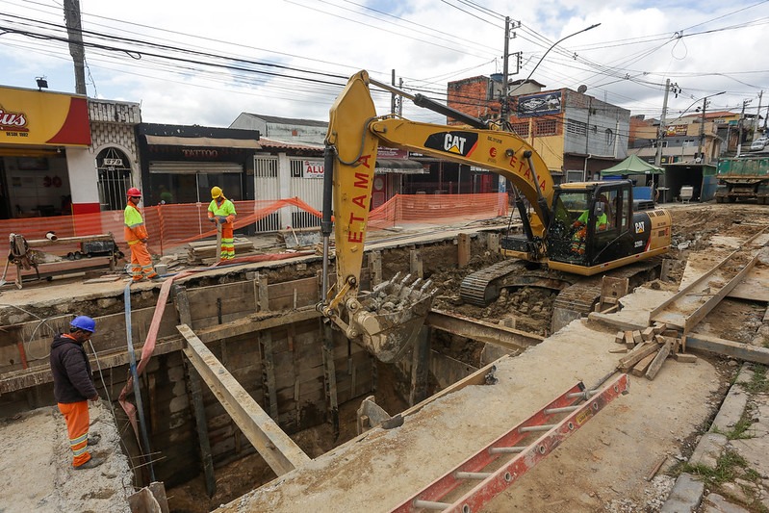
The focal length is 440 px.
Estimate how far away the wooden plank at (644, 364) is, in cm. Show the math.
Edges: (653, 352), (638, 376)
Physical size ≈ 30.9 cm
Size in the image = √((653 - 638)² + (376 - 352)²) = 28 px
Depth = focal length · physical size / size in the image = 440 · 30.9 / 28 = 485.6 cm
